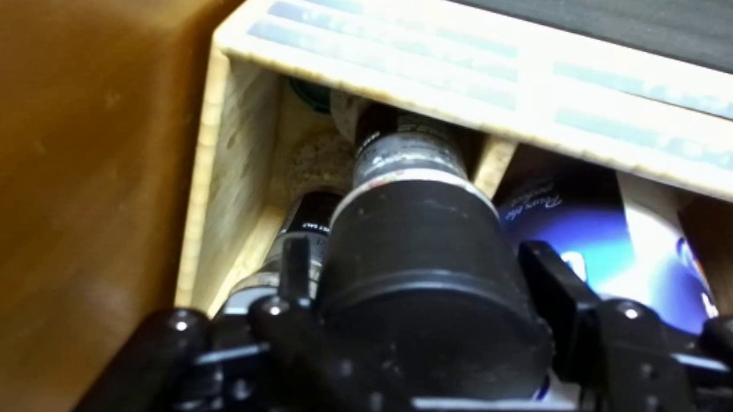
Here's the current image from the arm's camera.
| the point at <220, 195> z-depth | 23.6 cm |
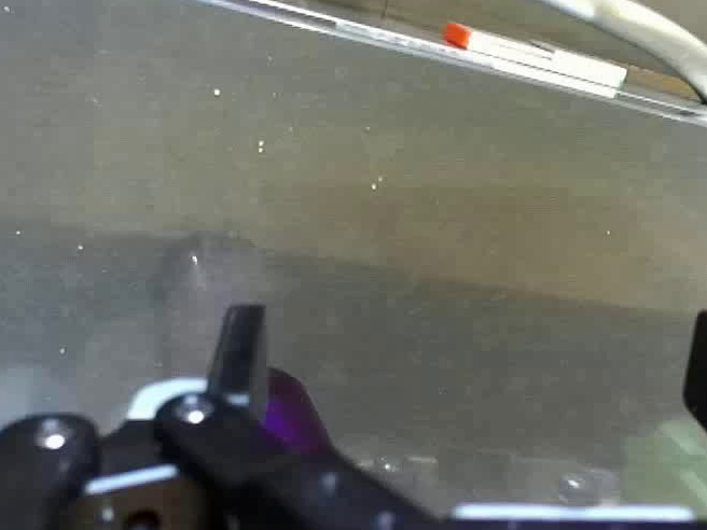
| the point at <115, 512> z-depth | 10.9 cm |
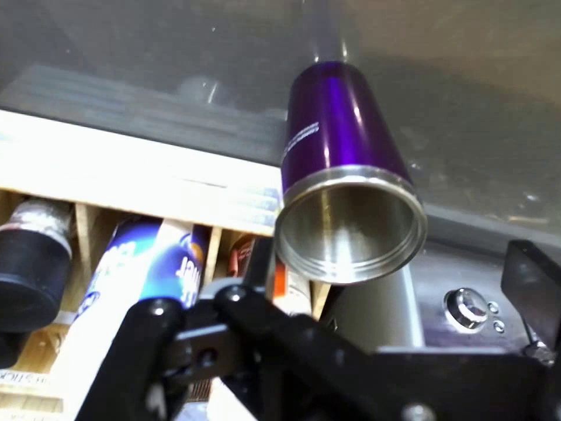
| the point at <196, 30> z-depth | 32.2 cm |
